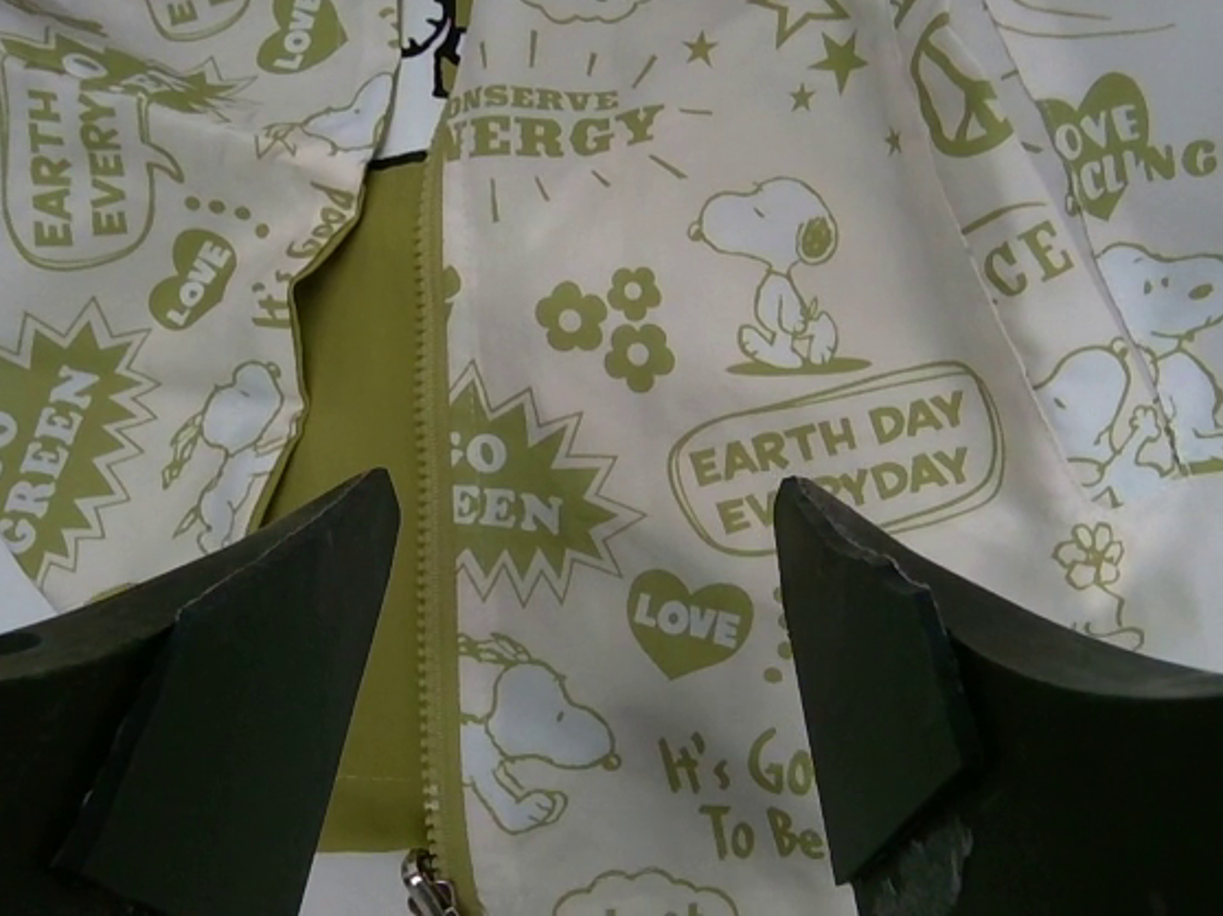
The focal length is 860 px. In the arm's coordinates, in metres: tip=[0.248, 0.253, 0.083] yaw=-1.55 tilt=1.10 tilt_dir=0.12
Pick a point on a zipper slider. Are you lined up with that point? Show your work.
Zipper slider: at (424, 879)
Going straight down, the gripper lands at: (639, 523)
Error right in the image: about -0.051 m
Error up in the image: about -0.084 m
Image right, in the arm's axes = (cos(yaw), sin(yaw)) = (cos(-1.55), sin(-1.55)) = (0.021, -1.000)
Image up, in the arm's axes = (-sin(yaw), cos(yaw)) = (1.000, 0.021)
Move = error right * image right + error up * image up = -0.051 * (0.021, -1.000) + (-0.084) * (1.000, 0.021) = (-0.085, 0.049) m
Goal = tip + move = (0.248, 0.253) + (-0.085, 0.049) = (0.163, 0.302) m
Distance to move = sqrt((-0.085)^2 + 0.049^2) = 0.098 m
Lined up (within 0.02 m)? 0.098 >= 0.02, so no
